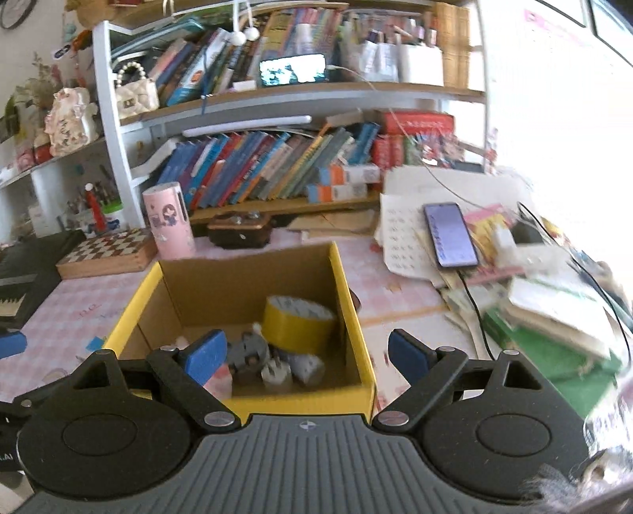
Depth reading at the point at [465, 378] in cm? Just the number.
7.7

Depth reading at the point at [203, 346] in cm? Just the number.
10.4

Depth reading at the point at [451, 491] in cm? Just the number.
3.4

Depth reading at the point at [384, 223] in cm? Just the number.
54.5

Depth reading at the point at [224, 232] in cm? Just the number.
60.9

Depth reading at the point at [467, 307] in cm? Just the number.
37.3

